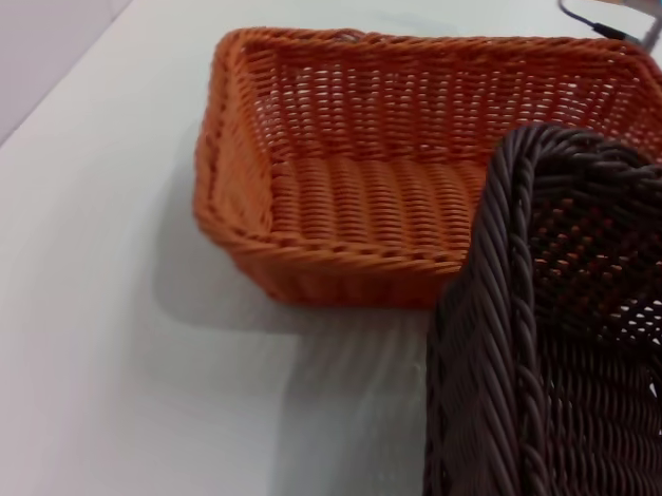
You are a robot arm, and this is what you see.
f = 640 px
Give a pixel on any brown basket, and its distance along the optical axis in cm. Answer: (566,332), 43 centimetres
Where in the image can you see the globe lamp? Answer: No globe lamp in this image.
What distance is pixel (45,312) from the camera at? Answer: 46 centimetres.
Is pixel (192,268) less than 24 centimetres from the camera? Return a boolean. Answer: False
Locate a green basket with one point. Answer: No green basket in view.
